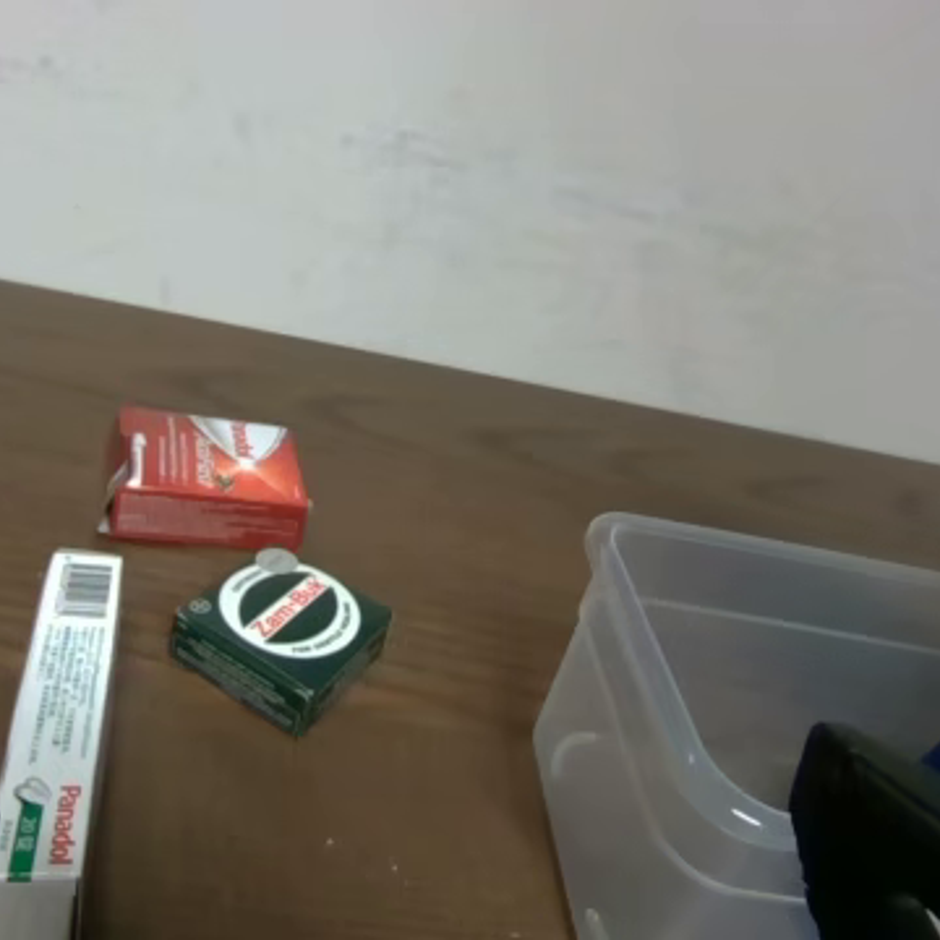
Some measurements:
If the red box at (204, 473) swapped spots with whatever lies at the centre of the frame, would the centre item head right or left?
left
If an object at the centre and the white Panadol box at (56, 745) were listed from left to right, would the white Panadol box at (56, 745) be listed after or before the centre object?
before
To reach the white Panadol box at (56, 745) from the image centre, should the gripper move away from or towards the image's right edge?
away from
